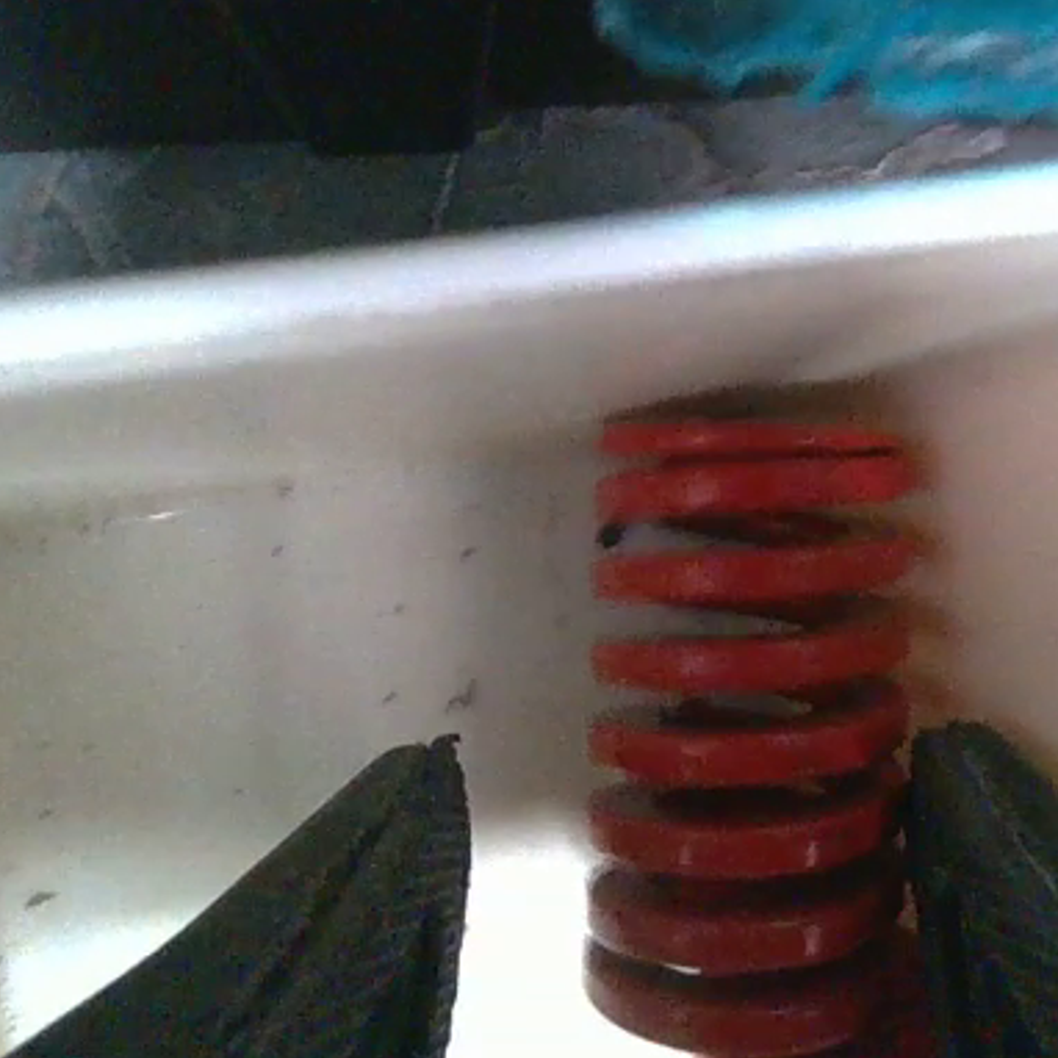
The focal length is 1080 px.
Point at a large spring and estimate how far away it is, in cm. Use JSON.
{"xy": [743, 646], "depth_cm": 8.4}
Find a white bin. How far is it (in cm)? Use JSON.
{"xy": [189, 355], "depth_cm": 4.7}
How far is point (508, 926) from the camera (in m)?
0.11
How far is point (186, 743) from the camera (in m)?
0.10
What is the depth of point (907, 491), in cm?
9.3
